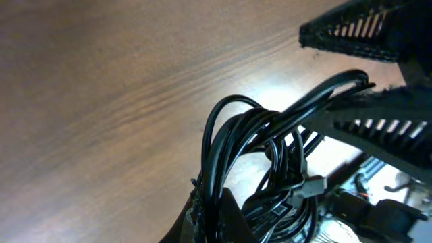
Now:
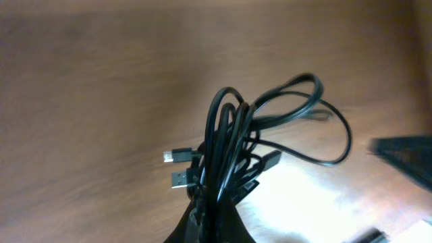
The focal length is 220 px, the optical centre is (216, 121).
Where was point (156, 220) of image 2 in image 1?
[139, 181]
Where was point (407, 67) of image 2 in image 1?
out of view
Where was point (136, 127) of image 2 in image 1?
[82, 80]
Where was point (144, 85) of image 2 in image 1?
[75, 21]
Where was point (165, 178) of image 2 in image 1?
[137, 135]
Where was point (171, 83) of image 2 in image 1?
[113, 12]
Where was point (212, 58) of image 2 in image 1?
out of view
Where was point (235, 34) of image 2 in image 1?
out of view
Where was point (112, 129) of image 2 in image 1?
[50, 89]
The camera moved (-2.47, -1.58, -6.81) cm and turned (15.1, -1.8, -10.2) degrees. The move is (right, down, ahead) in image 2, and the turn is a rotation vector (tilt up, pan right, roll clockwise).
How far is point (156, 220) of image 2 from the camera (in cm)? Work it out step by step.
In image 1: (139, 181)
Lens distortion: small
Corrected for the turn = (139, 181) rotated by (-15.1, 1.8, 10.2) degrees = (123, 232)
Disparity in x = 123 − 156 = -33 px
Pixels from centre = 123 − 216 = -93 px
Depth = (focal length × move right − pixels from centre × move ahead) ÷ disparity = (220 × (-2.47) − (-93) × (-6.81)) ÷ (-33) = (-543.4 − 633.33) ÷ (-33) = -1176.73 ÷ (-33) = 35.7 cm
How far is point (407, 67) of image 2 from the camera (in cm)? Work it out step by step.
In image 1: out of view, so can't triangulate
Depth by eye ≈ 62.9 cm
